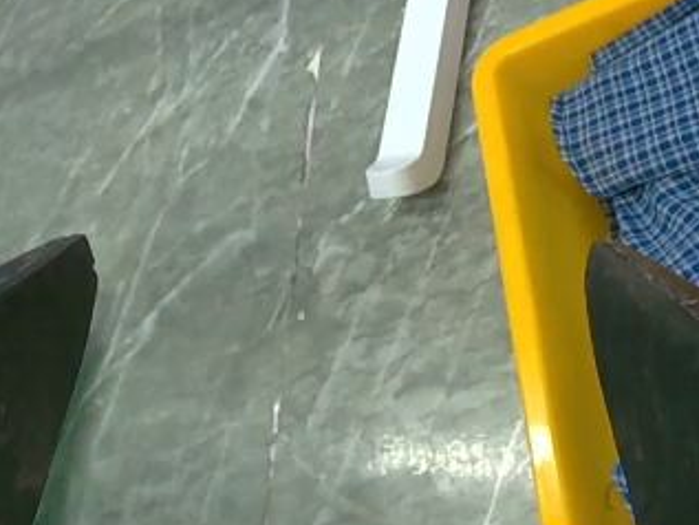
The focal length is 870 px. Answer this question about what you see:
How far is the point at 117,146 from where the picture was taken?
24.59 inches

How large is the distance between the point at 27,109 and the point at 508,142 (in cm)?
51.5

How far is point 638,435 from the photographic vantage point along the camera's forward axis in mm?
127

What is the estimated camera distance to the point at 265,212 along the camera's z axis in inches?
20.01

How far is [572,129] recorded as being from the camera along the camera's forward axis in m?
0.347

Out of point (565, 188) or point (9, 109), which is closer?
point (565, 188)

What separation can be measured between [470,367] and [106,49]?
43.6cm

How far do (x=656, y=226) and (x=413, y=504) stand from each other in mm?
162

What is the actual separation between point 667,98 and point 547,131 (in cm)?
6.2

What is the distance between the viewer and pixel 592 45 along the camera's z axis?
0.351 meters

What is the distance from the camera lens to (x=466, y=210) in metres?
0.424

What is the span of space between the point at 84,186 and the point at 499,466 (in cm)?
39.1

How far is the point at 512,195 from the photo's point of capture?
0.336 m

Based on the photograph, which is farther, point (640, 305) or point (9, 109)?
point (9, 109)

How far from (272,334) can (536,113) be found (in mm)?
191

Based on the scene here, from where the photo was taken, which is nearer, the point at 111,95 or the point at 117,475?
the point at 117,475

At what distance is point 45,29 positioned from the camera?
75.8 centimetres

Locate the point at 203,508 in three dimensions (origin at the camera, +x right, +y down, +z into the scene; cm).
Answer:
(-7.5, 12.5, 46.4)

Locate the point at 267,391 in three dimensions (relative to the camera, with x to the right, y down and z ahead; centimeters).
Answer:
(-4.2, 6.6, 46.4)

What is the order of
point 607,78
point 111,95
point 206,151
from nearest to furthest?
point 607,78
point 206,151
point 111,95

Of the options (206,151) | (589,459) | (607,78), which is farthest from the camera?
(206,151)

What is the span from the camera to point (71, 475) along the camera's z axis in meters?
0.537

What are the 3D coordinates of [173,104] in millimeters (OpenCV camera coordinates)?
(-124, -111, 601)
